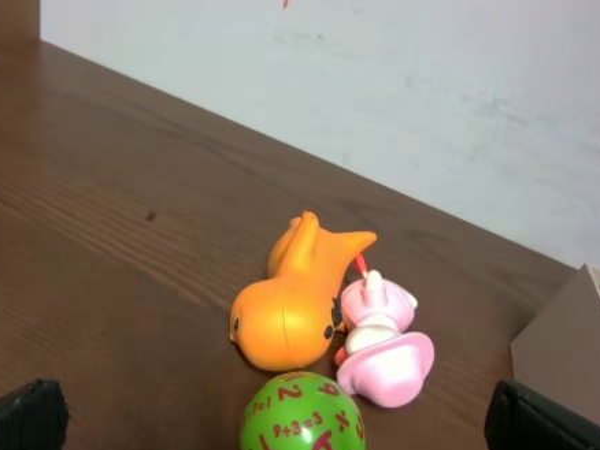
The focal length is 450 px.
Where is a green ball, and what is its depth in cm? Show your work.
Location: (303, 443)
Opposite edges: (241, 432), (363, 432)
Apparent size = 363 - 241 = 122 px
Physical size: about 6.2 cm
Depth = focal length * physical size / apparent size = 450 * 6.2 / 122 = 22.9 cm
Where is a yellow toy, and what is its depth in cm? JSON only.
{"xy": [285, 320], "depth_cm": 27.5}
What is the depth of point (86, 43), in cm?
64.8
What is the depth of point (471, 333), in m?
0.41
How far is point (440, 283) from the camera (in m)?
0.46
